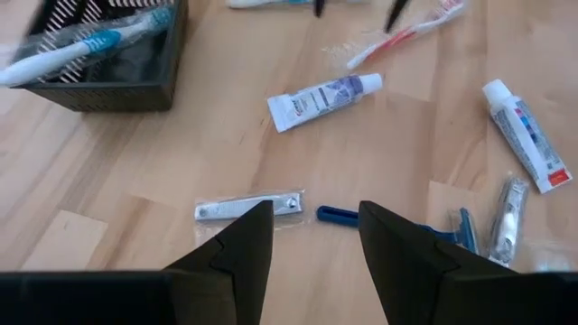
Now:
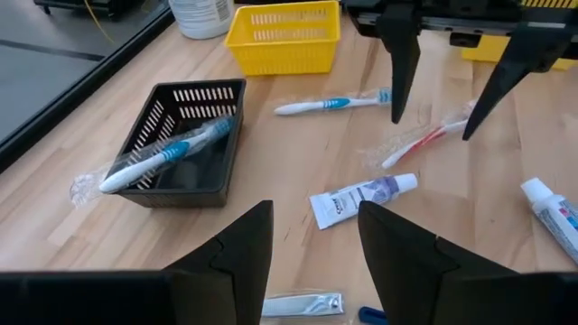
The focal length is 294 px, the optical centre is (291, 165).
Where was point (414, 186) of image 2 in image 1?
[379, 87]
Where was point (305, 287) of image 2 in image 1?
[262, 189]
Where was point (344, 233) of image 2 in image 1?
[304, 137]
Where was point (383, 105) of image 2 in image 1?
[351, 1]
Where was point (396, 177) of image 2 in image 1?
[361, 77]
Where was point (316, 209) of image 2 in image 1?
[274, 112]
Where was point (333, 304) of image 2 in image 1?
[291, 204]
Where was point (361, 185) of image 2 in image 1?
[324, 85]
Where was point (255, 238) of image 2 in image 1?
on the gripper
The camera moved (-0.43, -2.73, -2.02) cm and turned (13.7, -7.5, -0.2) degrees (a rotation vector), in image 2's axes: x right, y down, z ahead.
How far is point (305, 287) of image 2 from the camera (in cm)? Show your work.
Same point in image 1: (262, 189)
Lens distortion: small
Corrected for the turn = (262, 189) rotated by (-13.7, 7.5, 0.2) degrees = (300, 262)
Disparity in y = 262 − 287 = -25 px
Pixels from centre = 262 − 165 = 97 px
Depth = (focal length × move down − pixels from centre × move ahead) / disparity = (294 × (-2.73) − 97 × (-2.02)) / (-25) = (-802.62 − (-195.94)) / (-25) = -606.68 / (-25) = 24.3 cm
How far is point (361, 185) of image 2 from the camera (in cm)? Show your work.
Same point in image 1: (324, 85)
Lens distortion: small
Corrected for the turn = (324, 85) rotated by (-13.7, 7.5, 0.2) degrees = (362, 156)
Disparity in y = 156 − 185 = -29 px
Pixels from centre = 156 − 165 = -9 px
Depth = (focal length × move down − pixels from centre × move ahead) / disparity = (294 × (-2.73) − (-9) × (-2.02)) / (-29) = (-802.62 − 18.18) / (-29) = -820.8 / (-29) = 28.3 cm
